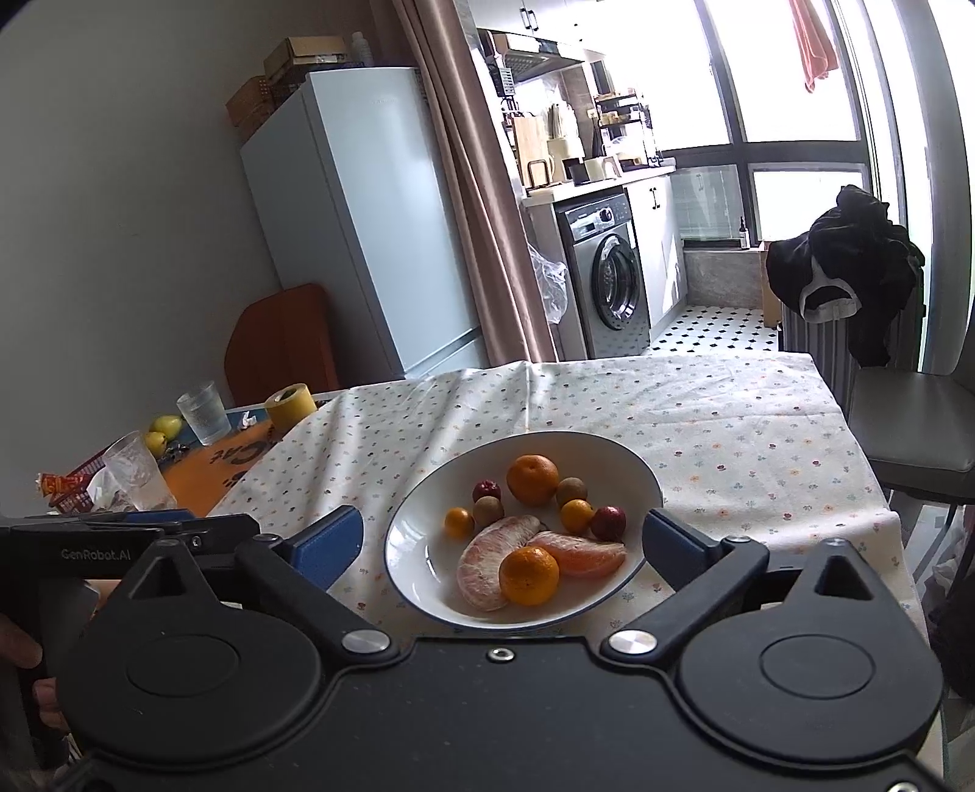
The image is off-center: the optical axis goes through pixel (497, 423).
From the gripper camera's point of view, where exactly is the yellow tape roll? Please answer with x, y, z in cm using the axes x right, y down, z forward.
(-32.4, 0.2, 66.0)
